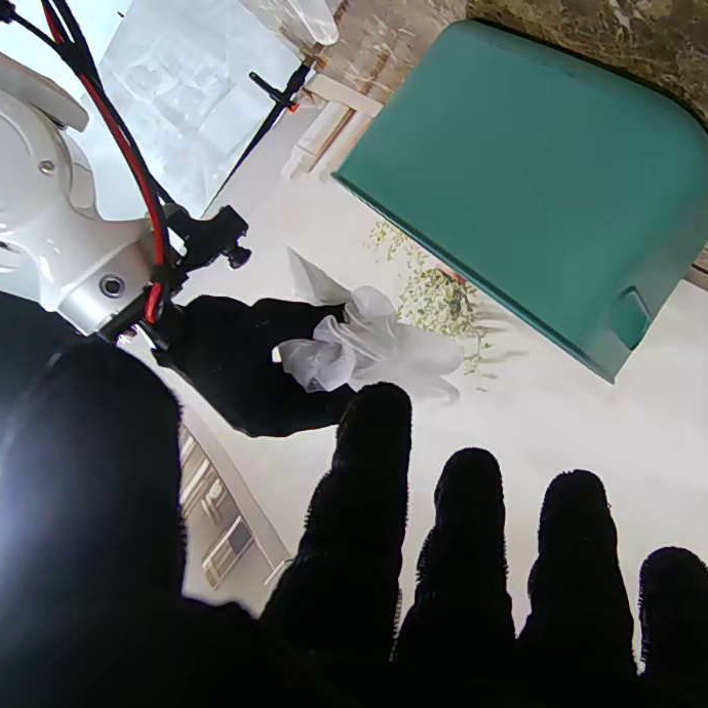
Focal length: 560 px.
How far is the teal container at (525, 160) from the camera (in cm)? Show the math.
True size ≈ 14.2 cm
Edge pixels: (471, 281), (619, 76)
Size in the image = sqrt((619 - 471)^2 + (281 - 76)^2) = 253 px
Distance = focal length * true size / size in the image = 560 * 14.2 / 253 = 31.4 cm
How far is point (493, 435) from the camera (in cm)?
72.8
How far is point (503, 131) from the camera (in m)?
0.345
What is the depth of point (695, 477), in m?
0.582
